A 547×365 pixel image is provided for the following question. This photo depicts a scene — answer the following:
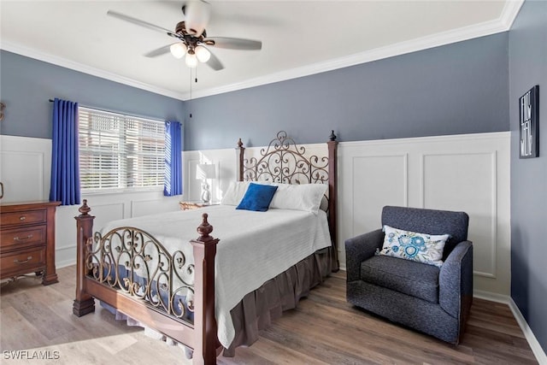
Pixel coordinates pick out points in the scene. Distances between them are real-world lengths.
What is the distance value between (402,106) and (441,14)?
0.93m

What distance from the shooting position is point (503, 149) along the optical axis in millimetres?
2676

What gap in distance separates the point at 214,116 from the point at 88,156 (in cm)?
200

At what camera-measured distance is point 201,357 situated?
166 centimetres

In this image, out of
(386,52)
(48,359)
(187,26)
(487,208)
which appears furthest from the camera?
(386,52)

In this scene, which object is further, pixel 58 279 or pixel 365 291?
pixel 58 279

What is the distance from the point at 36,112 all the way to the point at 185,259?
10.2 ft

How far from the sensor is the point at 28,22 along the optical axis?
271cm

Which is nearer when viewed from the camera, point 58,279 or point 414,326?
point 414,326

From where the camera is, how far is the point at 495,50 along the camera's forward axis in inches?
108

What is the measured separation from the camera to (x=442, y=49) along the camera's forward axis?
2.97 metres

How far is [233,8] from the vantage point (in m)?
2.45

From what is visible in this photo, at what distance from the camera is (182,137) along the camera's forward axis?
5223 millimetres

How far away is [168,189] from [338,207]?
3.01 metres

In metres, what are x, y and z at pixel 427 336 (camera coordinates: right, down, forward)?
(1.16, 1.16, 2.09)

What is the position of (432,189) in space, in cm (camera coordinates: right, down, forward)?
(171, 7, 298)

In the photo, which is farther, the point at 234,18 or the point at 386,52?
the point at 386,52

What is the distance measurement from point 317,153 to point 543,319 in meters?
2.60

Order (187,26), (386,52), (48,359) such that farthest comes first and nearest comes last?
(386,52) → (187,26) → (48,359)

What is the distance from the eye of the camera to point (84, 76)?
3.82 metres

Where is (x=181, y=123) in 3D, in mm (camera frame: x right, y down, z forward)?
(-1727, -1109, 5215)

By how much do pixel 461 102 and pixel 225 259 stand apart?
284 cm

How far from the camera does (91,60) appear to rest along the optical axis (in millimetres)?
3580
